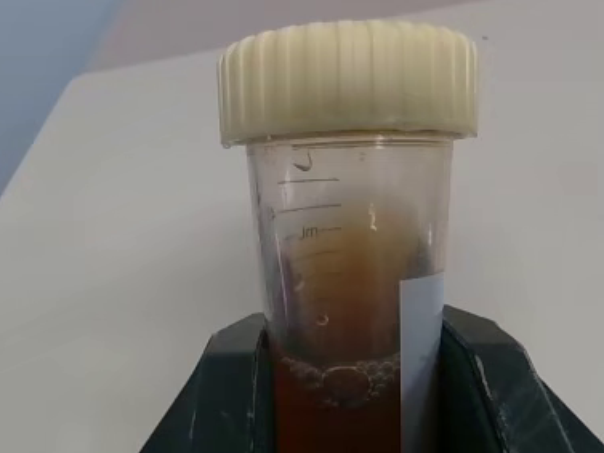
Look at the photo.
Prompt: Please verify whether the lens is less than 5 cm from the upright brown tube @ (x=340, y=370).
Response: no

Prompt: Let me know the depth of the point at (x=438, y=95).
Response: 7.5 cm

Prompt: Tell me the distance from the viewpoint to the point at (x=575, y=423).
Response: 6.6 cm

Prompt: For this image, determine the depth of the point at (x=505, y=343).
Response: 7.7 cm

